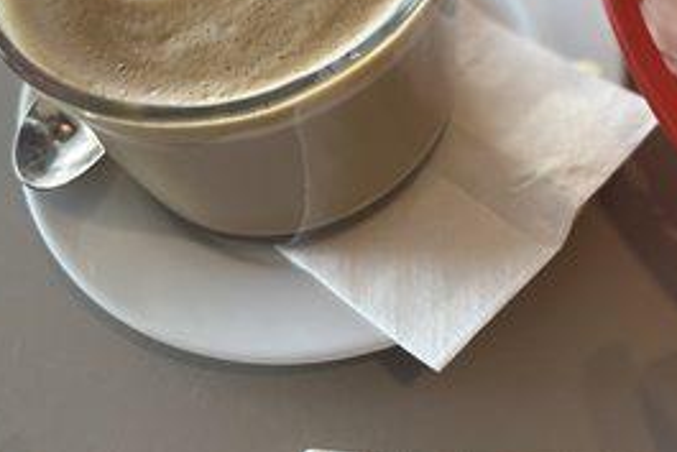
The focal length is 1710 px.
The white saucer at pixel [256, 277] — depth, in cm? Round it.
approximately 38 cm
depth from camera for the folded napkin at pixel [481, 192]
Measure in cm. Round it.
approximately 39 cm
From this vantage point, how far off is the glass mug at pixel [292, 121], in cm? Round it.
approximately 36 cm
